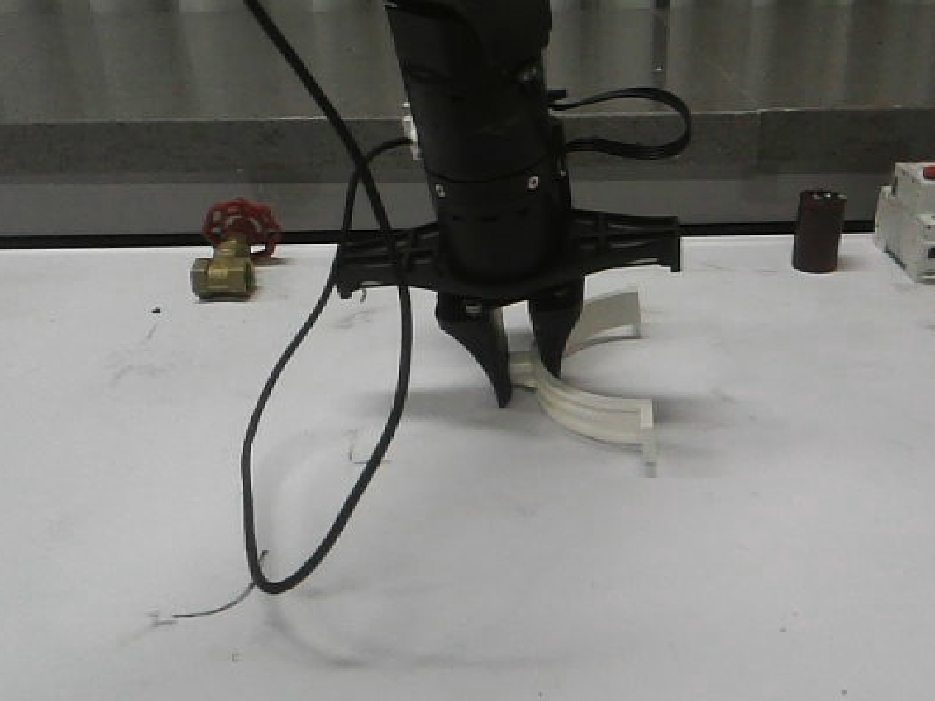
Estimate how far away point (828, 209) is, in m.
0.576
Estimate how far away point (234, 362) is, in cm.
49.5
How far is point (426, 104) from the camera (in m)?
0.333
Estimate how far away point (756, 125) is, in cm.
61.7
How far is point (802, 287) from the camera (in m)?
0.576
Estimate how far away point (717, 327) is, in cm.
52.4
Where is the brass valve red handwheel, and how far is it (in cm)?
(245, 231), 59.9 cm
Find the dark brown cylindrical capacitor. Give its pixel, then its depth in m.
(821, 213), 0.574 m
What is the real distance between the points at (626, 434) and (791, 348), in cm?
14.9
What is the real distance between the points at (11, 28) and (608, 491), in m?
1.241
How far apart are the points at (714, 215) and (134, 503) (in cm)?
44.8
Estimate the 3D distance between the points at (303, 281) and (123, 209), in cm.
17.6
